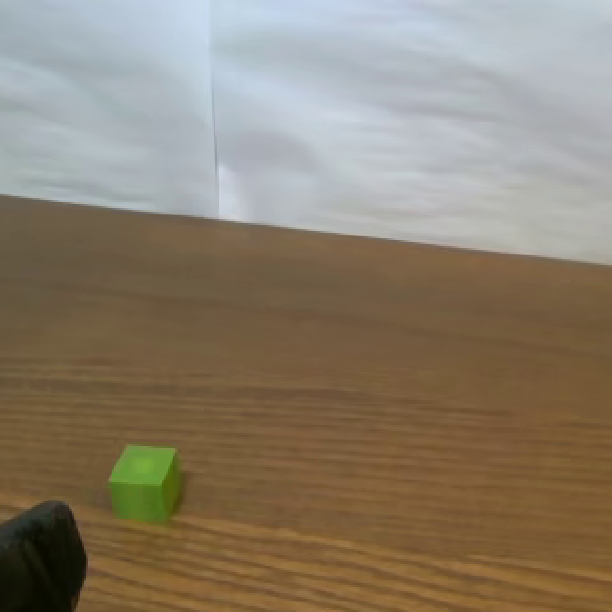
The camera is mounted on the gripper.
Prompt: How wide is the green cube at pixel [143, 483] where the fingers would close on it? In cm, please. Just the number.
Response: 3.3

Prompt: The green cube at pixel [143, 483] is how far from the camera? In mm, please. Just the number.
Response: 306

